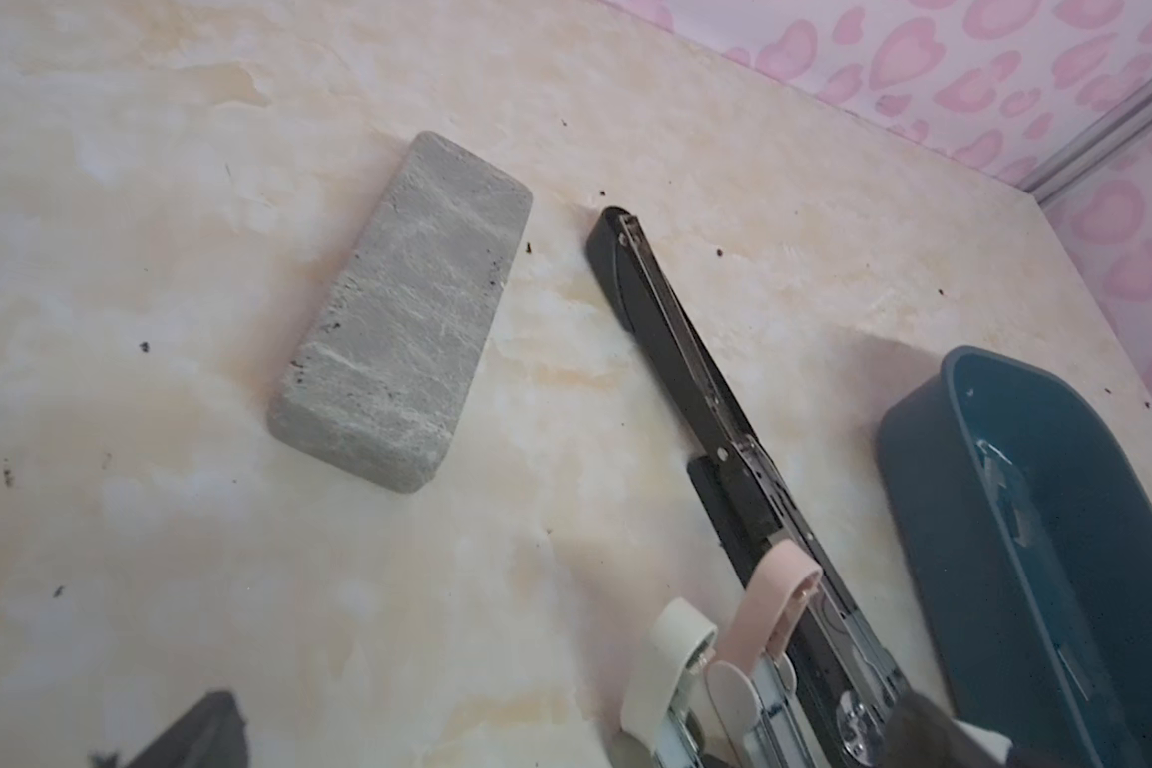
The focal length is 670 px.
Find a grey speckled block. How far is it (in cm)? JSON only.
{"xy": [379, 376], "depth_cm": 25.4}
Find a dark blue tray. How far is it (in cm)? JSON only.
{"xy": [1077, 641], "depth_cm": 41.4}
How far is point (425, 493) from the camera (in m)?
0.28
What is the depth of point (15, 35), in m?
0.30
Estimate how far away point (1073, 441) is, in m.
0.45
